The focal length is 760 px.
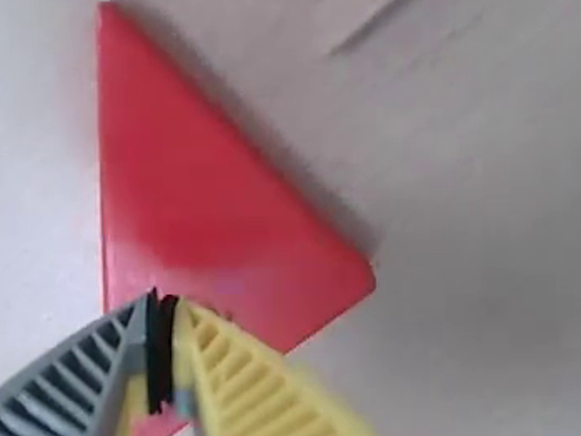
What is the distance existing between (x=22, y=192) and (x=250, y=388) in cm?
5.9

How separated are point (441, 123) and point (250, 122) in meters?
0.033

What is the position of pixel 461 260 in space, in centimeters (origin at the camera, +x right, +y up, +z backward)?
(3.2, -0.8, -14.6)

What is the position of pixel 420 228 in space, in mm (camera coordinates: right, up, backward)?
(23, -2, -142)

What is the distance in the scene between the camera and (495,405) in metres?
0.163

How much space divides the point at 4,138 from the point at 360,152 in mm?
62

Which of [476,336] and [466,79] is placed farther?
[476,336]

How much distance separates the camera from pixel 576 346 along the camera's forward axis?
0.516 feet

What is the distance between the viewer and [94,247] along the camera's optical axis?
0.455 feet

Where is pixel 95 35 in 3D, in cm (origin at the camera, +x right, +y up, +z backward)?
(-3.2, 3.0, -12.1)

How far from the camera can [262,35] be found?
123 mm

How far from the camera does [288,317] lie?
0.443ft

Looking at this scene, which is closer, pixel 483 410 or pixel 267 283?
pixel 267 283

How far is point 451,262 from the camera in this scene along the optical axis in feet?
0.478

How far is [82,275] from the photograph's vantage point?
0.462 feet

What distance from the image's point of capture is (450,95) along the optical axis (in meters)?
0.131

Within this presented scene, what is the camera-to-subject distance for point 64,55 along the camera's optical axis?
0.122m

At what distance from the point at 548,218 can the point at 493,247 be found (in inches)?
0.42

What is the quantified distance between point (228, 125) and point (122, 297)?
0.037 meters
